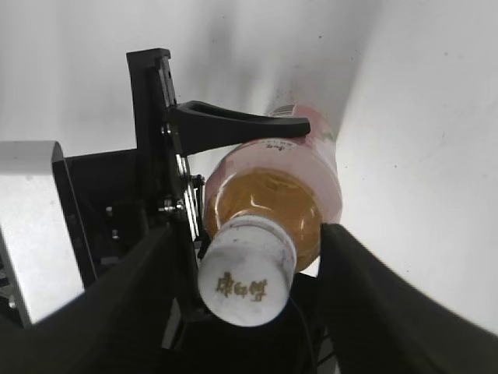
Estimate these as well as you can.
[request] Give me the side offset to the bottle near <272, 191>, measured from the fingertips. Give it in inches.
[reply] 0.4 in to the right.
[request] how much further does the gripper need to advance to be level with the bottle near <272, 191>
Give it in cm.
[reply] 2.8 cm.
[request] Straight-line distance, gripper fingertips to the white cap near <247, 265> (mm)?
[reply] 11 mm.
